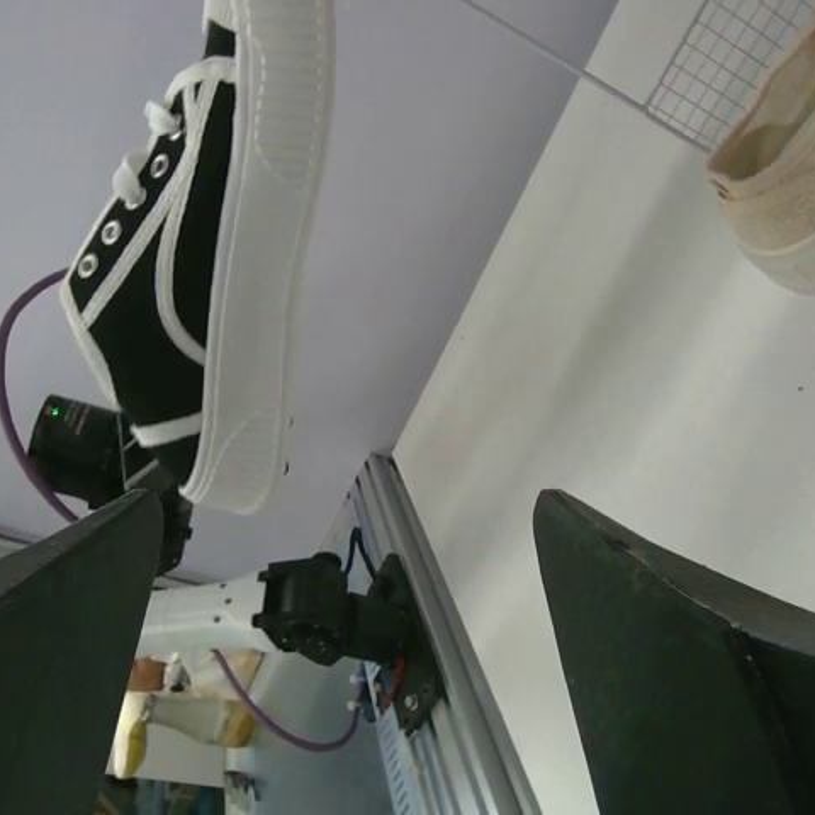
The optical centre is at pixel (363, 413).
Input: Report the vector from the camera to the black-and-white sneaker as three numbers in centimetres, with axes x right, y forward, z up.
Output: (-6.8, 25.3, 5.2)
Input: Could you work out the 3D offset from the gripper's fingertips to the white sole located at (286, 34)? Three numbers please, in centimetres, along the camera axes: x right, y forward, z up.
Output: (-2.1, 6.4, 14.2)
